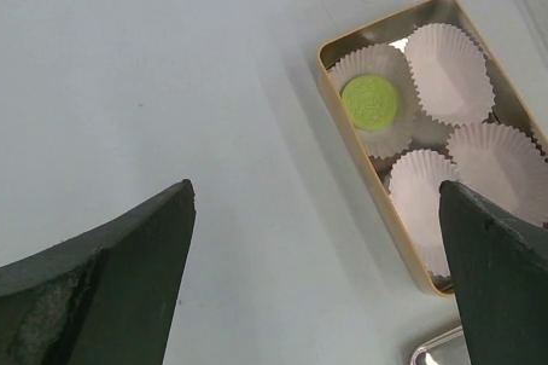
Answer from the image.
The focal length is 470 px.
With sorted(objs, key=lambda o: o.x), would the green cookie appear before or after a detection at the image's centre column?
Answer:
After
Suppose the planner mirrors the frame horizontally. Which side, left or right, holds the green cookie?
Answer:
Left
